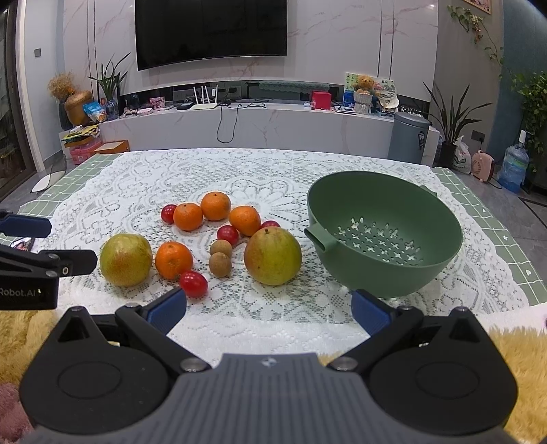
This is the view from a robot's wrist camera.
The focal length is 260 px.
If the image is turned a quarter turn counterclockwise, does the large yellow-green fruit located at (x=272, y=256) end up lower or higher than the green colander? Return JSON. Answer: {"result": "lower"}
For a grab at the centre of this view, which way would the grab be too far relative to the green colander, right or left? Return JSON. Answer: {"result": "left"}
